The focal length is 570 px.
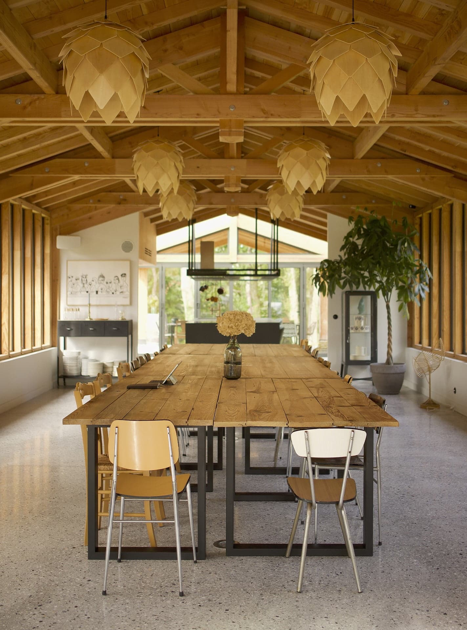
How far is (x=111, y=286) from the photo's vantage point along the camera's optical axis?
1021cm

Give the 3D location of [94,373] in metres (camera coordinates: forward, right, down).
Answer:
(9.66, -2.35, 0.98)

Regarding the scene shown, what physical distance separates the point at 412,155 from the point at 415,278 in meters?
2.35

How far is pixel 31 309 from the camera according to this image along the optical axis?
898 cm

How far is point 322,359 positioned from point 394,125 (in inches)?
92.7

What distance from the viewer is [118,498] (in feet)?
13.4

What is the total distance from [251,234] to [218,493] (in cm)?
1033

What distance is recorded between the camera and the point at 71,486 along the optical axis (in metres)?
4.43

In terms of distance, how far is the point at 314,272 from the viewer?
1408cm

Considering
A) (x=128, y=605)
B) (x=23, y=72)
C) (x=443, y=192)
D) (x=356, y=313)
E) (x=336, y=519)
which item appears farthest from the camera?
(x=356, y=313)

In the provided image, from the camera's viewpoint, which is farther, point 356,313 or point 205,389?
point 356,313

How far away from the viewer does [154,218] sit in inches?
470

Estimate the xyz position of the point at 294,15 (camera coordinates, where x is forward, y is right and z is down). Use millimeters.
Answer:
(4762, 505, -2490)

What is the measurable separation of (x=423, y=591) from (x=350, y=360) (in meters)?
7.24

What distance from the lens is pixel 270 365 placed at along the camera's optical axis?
5.27 meters

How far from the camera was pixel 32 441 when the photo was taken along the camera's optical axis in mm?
5859

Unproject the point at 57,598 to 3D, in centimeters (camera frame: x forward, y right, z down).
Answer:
(273, -84, 135)

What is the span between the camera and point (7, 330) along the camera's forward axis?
25.6 feet

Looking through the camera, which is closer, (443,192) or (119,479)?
(119,479)

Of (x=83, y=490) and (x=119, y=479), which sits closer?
(x=119, y=479)

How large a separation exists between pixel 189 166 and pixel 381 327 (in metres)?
4.84

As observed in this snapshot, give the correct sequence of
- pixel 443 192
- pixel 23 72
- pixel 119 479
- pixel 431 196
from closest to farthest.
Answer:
pixel 119 479
pixel 23 72
pixel 443 192
pixel 431 196

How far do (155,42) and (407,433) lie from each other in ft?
15.4
